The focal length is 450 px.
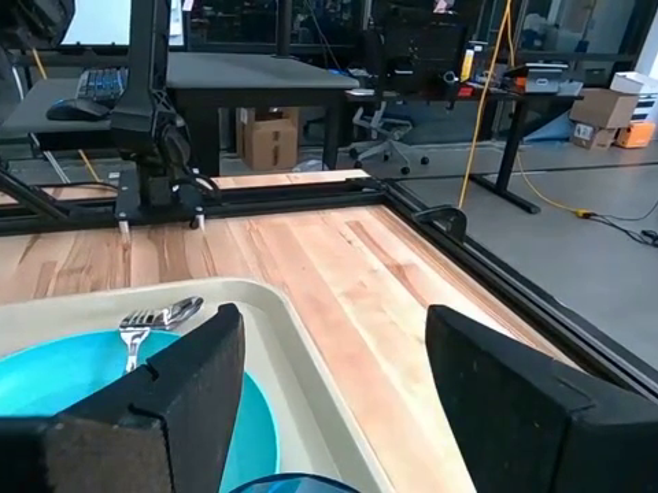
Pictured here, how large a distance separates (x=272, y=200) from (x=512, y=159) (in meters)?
3.013

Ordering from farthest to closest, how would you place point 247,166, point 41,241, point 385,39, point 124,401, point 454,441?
1. point 247,166
2. point 385,39
3. point 41,241
4. point 454,441
5. point 124,401

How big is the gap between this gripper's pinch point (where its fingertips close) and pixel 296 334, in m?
0.315

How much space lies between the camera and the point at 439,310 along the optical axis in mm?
104

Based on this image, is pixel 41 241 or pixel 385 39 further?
pixel 385 39

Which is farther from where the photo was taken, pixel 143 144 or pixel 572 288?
pixel 572 288

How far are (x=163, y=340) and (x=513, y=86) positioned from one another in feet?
9.564

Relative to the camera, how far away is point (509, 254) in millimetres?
2568

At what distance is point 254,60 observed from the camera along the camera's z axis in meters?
1.382

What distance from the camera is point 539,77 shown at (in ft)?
8.816

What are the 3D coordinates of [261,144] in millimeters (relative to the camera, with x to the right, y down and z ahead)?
(-524, -781, 3380)

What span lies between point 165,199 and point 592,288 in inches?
90.18

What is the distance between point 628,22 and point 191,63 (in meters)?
5.504

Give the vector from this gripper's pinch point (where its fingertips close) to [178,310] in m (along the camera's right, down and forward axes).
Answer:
(-0.154, 0.046, 0.328)

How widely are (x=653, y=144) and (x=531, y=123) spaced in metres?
1.401

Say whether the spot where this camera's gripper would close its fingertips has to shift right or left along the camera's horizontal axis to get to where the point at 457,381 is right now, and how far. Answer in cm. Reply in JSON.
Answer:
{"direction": "right", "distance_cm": 2.2}

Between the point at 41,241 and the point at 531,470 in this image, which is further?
the point at 41,241

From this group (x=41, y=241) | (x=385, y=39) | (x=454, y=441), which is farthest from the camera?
(x=385, y=39)

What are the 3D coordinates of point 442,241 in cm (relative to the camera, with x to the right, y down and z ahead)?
(15.6, -0.7, 63.2)

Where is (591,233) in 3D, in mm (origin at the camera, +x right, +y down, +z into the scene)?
(1648, -81, 2900)

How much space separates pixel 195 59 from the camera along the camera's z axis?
1.336m

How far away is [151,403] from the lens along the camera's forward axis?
0.193ft

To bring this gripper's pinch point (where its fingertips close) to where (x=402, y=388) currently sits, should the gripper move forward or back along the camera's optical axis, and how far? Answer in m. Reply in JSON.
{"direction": "forward", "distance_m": 0.282}

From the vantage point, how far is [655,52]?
15.625 feet

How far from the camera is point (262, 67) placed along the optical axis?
127.0cm

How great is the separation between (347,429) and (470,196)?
3223 mm

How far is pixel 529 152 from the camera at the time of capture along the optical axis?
4501 mm
